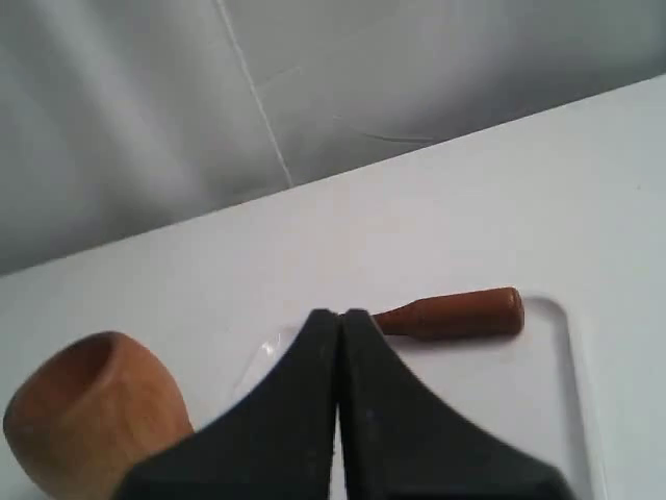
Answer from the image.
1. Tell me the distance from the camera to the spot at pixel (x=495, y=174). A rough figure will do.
559 mm.
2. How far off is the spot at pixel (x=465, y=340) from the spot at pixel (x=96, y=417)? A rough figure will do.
~248 mm
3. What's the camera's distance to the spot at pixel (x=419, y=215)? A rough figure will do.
552 mm, roughly.
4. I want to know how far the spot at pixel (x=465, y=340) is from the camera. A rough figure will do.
I'd estimate 378 mm.
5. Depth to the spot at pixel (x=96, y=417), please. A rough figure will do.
Maybe 295 mm.
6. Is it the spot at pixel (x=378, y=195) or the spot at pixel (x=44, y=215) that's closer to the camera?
The spot at pixel (x=378, y=195) is closest.
